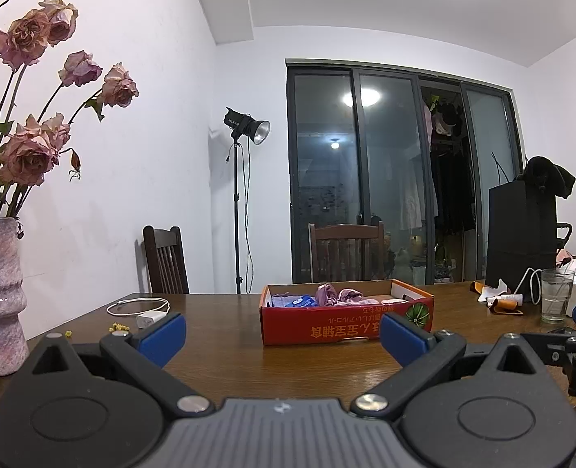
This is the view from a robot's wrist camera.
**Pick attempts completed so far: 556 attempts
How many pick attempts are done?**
556 attempts

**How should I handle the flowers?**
Hold them gently by the stems so the petals don't get crushed.

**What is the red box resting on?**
The red box is on the brown wooden table.

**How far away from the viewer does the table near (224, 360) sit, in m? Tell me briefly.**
It's 0.45 m away.

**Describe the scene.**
A brown wooden table stands in a white-walled room, with an open red box of assorted items on it and tall pink flowers in a vase to the left. Behind it are wooden chairs, a lamp on a tall stand and dark-framed glass doors. Black gripper fingers with blue pads show at the bottom.

